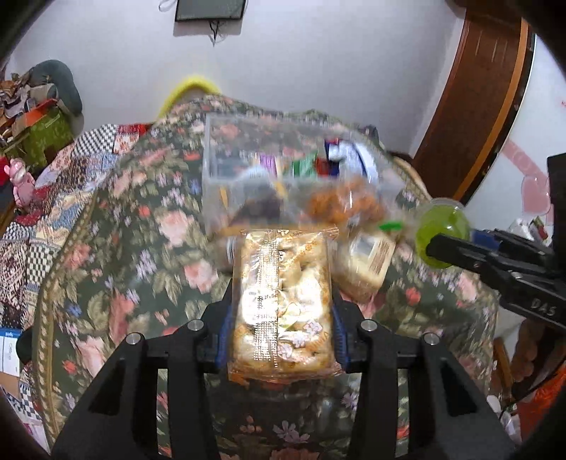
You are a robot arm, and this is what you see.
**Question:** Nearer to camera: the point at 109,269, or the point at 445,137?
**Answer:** the point at 109,269

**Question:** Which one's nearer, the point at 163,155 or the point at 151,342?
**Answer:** the point at 151,342

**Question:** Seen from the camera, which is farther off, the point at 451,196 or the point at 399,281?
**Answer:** the point at 451,196

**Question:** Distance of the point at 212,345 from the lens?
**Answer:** ~6.8cm

